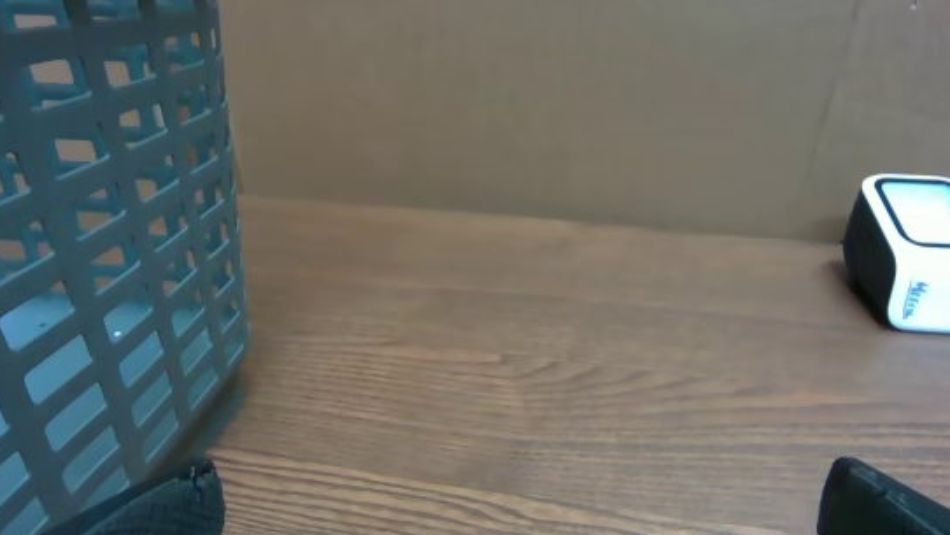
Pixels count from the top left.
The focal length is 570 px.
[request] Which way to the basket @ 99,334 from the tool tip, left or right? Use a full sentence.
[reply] With respect to the fingers, the basket @ 99,334 is located on the left.
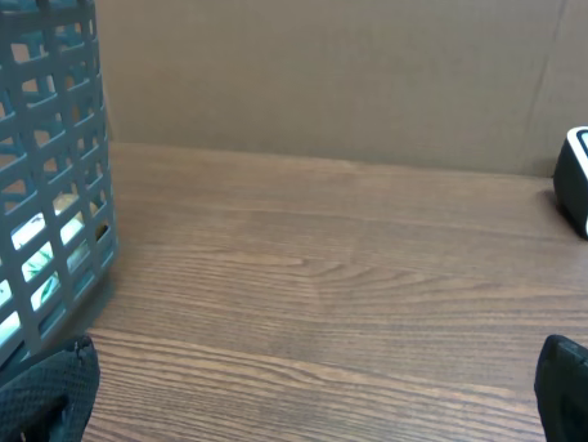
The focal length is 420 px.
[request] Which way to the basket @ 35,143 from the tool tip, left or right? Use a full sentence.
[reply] With respect to the fingers, the basket @ 35,143 is located on the left.
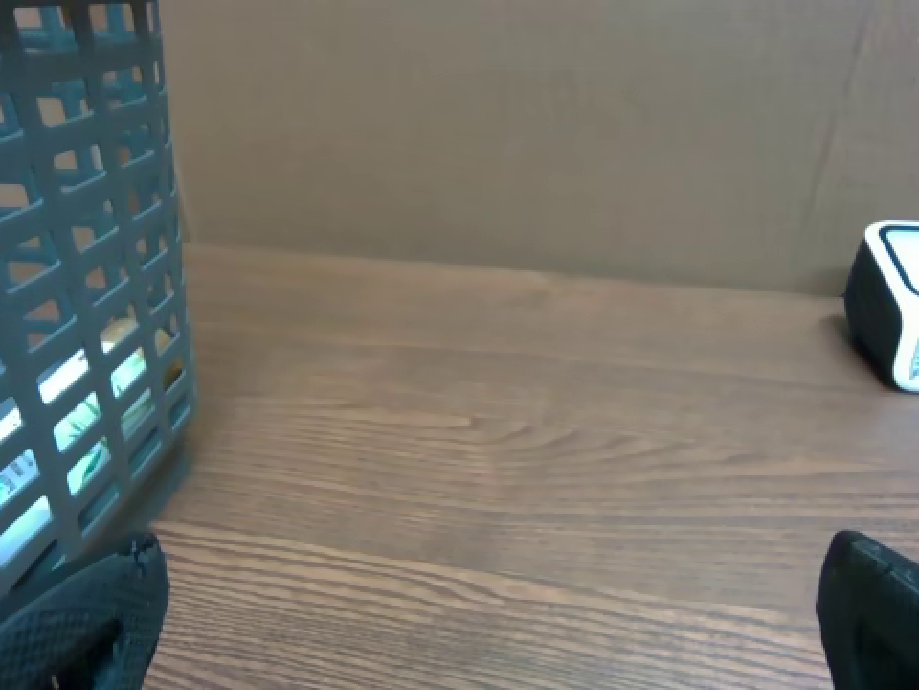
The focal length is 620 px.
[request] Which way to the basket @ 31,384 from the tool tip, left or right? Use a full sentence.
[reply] With respect to the fingers, the basket @ 31,384 is located on the left.
